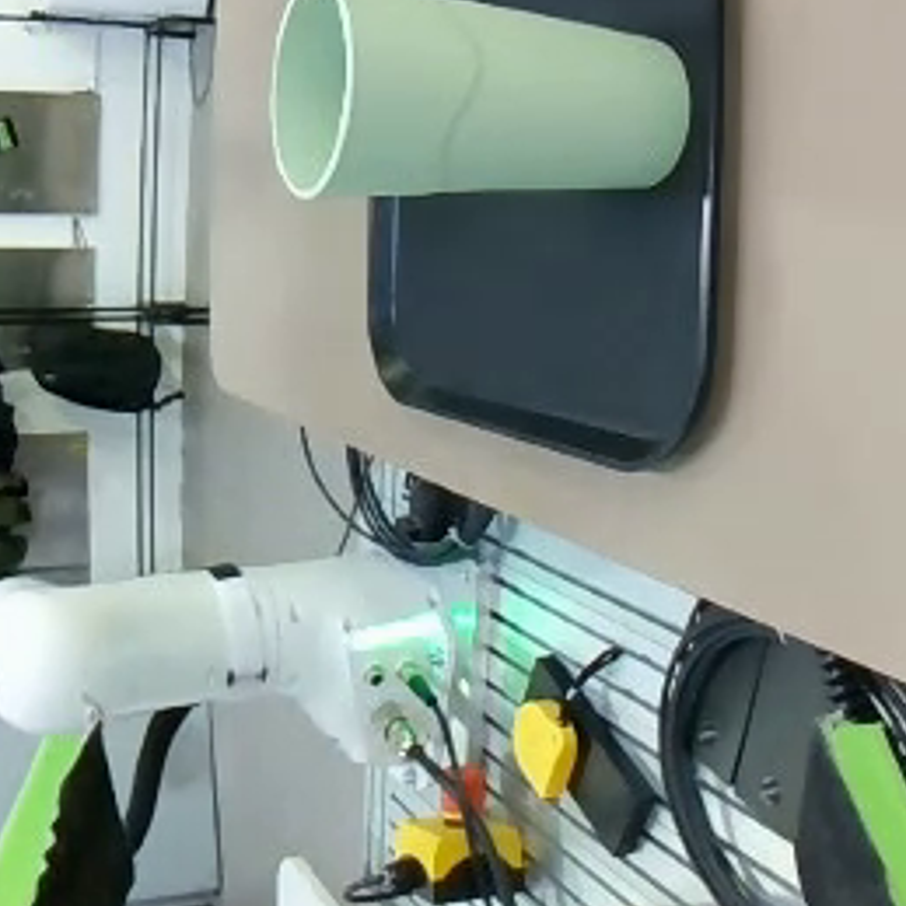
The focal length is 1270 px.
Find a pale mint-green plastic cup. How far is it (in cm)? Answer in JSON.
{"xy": [411, 92], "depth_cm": 45.0}
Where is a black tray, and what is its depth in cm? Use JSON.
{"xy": [536, 316], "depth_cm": 63.7}
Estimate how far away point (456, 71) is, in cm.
45.6
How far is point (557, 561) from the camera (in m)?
0.901
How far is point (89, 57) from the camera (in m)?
4.207
